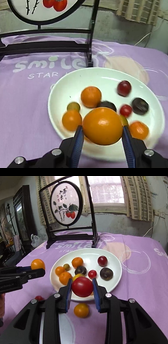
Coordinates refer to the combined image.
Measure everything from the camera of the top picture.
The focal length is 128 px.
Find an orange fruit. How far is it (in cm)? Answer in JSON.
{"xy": [102, 126], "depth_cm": 10.1}
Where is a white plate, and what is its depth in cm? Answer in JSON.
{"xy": [69, 86], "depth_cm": 30.0}
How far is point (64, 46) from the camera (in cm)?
38.9
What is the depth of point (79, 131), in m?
0.11
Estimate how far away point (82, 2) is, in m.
0.27
